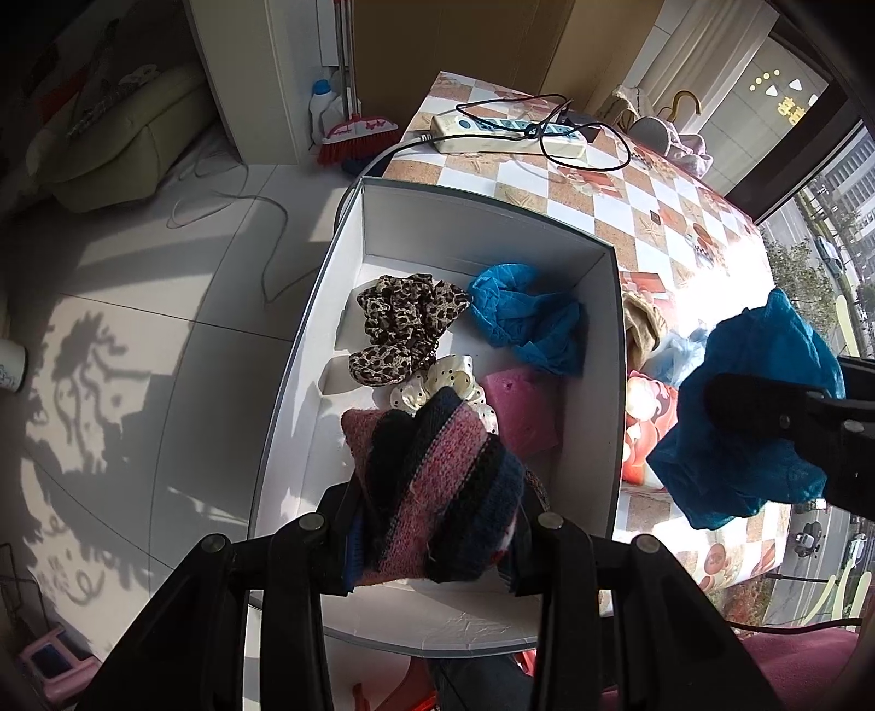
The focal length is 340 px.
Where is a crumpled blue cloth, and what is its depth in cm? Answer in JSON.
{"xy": [520, 312], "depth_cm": 27.1}
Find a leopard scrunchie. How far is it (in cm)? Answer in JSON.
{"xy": [405, 318], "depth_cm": 24.1}
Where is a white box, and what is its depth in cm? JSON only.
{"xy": [482, 225], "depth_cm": 24.3}
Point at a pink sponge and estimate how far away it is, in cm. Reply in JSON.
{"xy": [525, 405], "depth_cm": 25.8}
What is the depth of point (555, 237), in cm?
23.5
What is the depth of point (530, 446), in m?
0.252
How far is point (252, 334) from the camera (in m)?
0.828
